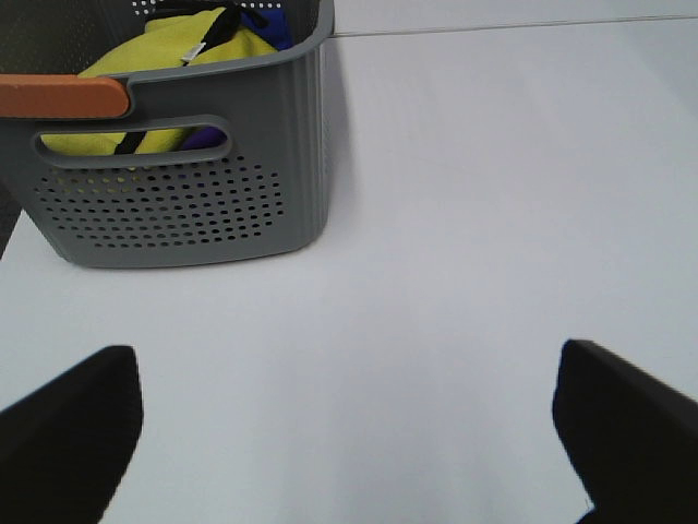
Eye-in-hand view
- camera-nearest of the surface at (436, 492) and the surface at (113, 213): The surface at (436, 492).
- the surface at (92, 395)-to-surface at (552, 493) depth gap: 0.222 m.
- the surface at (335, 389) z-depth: 0.366 m.
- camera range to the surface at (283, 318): 0.402 m.
